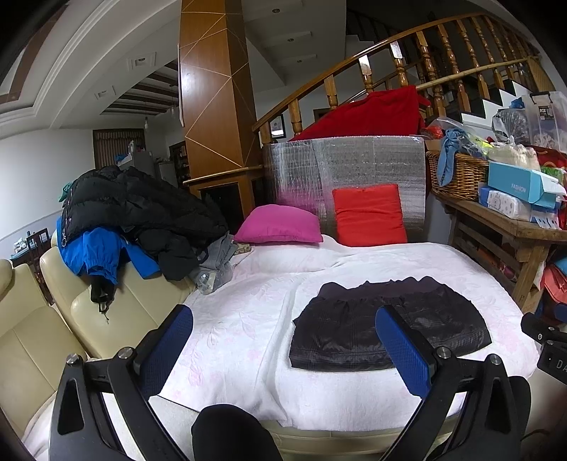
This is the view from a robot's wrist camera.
Could you check if point 402,106 is closer to the camera than 210 cm? Write 1 for yes and 0 for no.
1
Could you check if point 199,340 is closer to the camera than 30 cm? Write 1 for yes and 0 for no.
0
Could you check if point 350,65 is closer to the camera than 80 cm? Write 1 for yes and 0 for no.
0
Could you check if point 293,146 is closer to the camera than 300 cm? Write 1 for yes and 0 for no.
1
